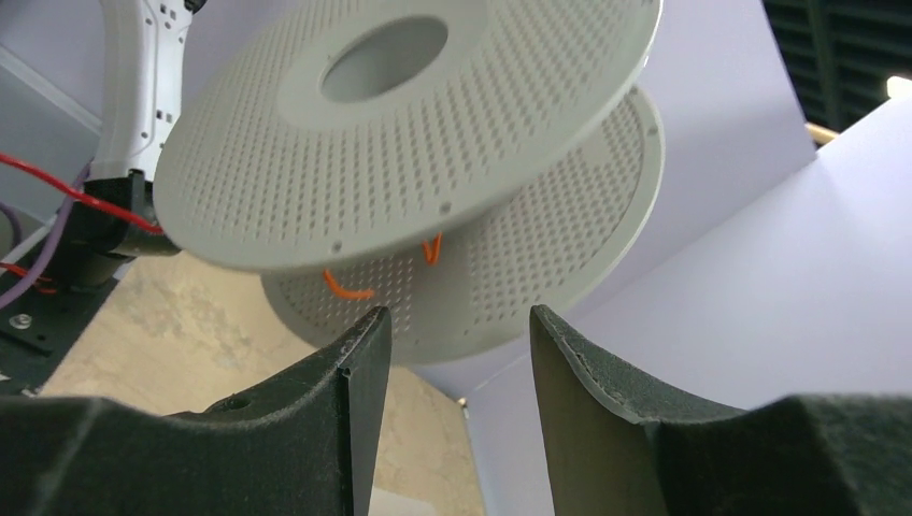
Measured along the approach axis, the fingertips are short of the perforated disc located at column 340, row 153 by 3.7 centimeters.
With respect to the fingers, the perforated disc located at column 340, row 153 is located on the left.
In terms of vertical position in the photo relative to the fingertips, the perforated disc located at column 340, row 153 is further up.
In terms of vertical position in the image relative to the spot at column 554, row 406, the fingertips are further up.
